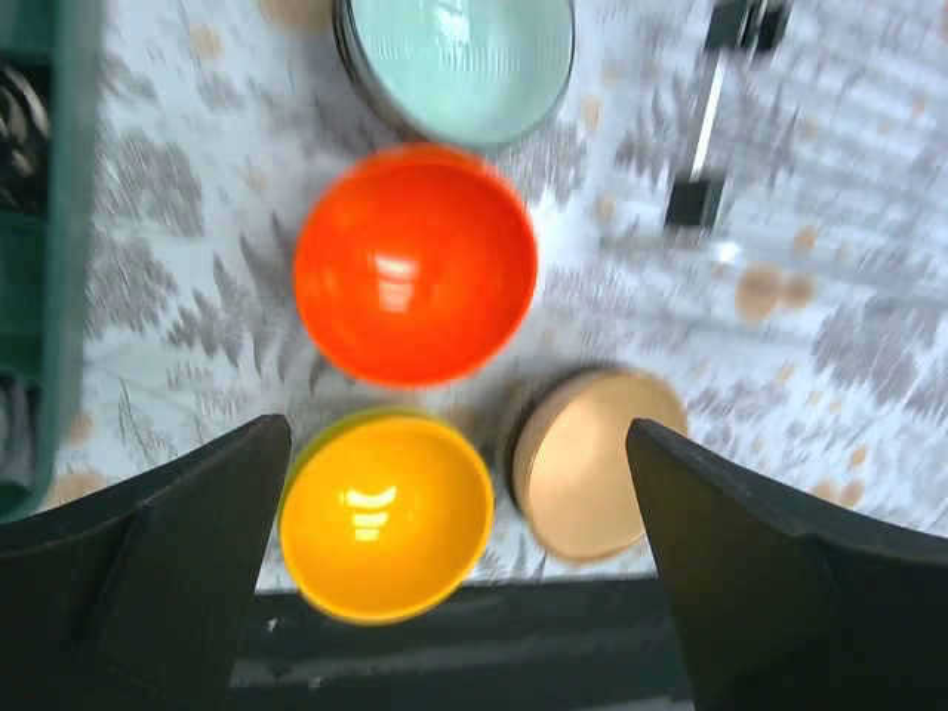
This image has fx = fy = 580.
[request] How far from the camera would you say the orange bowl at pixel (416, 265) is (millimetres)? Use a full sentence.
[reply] The range from the camera to the orange bowl at pixel (416, 265) is 290 mm.
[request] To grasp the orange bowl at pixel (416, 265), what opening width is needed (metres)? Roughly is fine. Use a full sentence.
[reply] Side to side, the width of the orange bowl at pixel (416, 265) is about 0.11 m.
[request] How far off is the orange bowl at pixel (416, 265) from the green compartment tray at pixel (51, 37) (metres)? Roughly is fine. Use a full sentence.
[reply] The distance from the green compartment tray at pixel (51, 37) to the orange bowl at pixel (416, 265) is 0.16 m.
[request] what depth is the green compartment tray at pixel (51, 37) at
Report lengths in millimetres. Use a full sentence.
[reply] The green compartment tray at pixel (51, 37) lies at roughly 196 mm from the camera.
